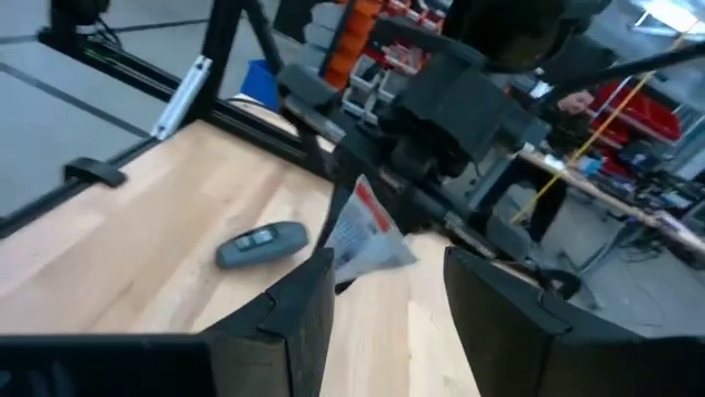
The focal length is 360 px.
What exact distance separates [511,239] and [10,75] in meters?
2.513

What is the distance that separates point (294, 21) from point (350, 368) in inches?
162.22

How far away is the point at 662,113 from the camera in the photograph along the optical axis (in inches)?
169.75

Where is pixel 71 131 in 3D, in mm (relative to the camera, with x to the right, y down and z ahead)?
(-1343, -332, 1674)

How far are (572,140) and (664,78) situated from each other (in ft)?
11.307

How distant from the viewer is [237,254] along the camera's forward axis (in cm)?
39.8

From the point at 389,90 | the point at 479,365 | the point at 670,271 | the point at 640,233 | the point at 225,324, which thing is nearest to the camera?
the point at 225,324

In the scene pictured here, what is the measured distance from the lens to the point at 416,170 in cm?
21.0

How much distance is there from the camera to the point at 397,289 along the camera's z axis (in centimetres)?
50.9

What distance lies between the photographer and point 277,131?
0.683 meters

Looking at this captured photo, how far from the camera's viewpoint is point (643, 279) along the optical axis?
367.7 centimetres

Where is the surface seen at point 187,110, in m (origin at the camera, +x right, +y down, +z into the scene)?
(-0.281, -0.153, 0.598)

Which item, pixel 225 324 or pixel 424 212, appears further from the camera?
pixel 424 212

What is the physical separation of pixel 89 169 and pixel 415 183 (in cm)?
39.8

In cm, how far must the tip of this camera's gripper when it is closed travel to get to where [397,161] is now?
11.2

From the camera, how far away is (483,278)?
81 millimetres

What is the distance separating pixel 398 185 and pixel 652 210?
2.945 metres

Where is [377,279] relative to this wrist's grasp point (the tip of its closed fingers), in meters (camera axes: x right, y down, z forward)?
(0.021, 0.091, 0.398)

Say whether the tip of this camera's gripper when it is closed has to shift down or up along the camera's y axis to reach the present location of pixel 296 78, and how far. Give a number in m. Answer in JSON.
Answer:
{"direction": "up", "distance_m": 0.092}

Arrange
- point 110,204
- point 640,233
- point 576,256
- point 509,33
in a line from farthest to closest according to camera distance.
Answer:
point 576,256, point 640,233, point 110,204, point 509,33

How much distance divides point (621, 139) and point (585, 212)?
3.249ft

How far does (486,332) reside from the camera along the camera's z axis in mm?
79

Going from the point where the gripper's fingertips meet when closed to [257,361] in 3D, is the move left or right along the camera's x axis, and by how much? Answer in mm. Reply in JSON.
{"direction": "left", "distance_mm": 23}

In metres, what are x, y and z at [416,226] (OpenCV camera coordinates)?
(0.038, 0.015, 0.218)

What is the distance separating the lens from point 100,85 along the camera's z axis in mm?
2083
